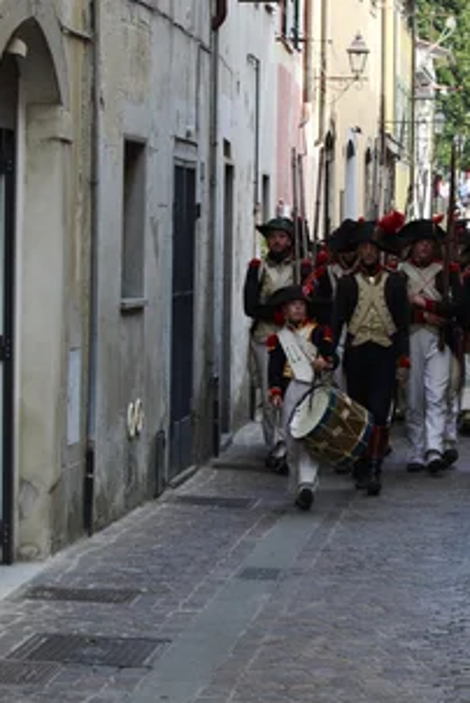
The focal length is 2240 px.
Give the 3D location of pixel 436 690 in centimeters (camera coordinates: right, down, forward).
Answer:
(77, 130, 859)

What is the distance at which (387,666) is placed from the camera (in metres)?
9.07

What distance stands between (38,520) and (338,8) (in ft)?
64.2

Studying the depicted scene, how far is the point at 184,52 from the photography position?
54.1 feet

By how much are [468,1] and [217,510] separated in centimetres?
6268

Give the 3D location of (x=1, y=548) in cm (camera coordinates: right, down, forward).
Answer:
(-121, 102, 1166)

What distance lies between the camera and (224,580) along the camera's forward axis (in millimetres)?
11456

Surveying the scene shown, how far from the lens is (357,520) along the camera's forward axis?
46.8ft

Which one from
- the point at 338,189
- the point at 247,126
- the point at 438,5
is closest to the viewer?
the point at 247,126

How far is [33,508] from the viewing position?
1189 cm

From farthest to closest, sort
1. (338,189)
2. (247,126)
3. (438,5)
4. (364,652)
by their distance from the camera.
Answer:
(438,5), (338,189), (247,126), (364,652)

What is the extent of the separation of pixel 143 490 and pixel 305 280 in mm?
3283

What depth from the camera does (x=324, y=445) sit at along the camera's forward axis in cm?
1462

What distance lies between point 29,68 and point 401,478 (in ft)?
20.2

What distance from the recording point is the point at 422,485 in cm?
1647

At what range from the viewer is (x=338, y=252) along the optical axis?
16818 millimetres

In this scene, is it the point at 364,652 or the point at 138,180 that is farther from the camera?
the point at 138,180

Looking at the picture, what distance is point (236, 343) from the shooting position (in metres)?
20.4

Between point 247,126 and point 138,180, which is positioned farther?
point 247,126

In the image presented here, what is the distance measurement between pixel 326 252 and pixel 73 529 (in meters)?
5.53

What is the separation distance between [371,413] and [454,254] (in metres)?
3.63

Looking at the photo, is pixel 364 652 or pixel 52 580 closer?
pixel 364 652

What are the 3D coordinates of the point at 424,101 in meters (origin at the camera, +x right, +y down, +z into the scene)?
(4.45, -5.87, 52.33)
